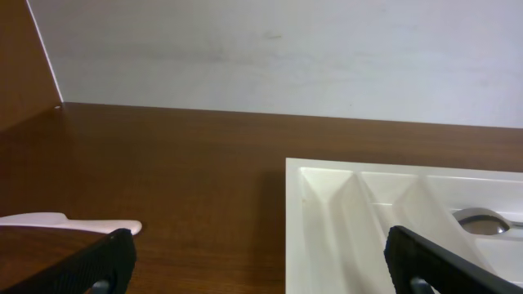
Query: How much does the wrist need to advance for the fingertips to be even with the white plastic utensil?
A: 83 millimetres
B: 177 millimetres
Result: B
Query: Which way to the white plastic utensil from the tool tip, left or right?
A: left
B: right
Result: A
